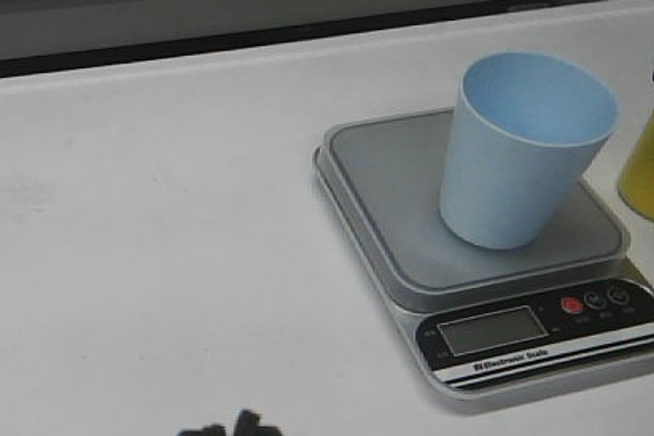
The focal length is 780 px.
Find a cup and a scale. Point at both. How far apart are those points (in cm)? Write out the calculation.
Cup: at (532, 118), depth ≈ 42.0 cm
Scale: at (492, 322), depth ≈ 41.9 cm
Offset in the image plane ≈ 11.1 cm
Depth offset = 42.0 - 41.9 = 0.1 cm
Distance = √(offset in the image plane² + depth offset²) = √(11.1² + 0.1²) = 11.1 cm
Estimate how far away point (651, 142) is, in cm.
48.3
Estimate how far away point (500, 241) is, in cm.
42.3
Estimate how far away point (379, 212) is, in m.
0.449
